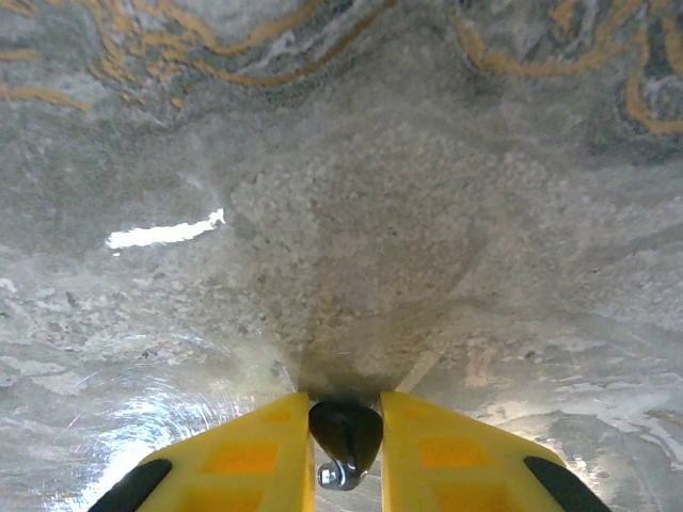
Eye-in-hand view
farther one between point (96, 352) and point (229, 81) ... point (96, 352)
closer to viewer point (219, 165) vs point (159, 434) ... point (219, 165)
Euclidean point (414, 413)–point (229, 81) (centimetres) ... 6.5
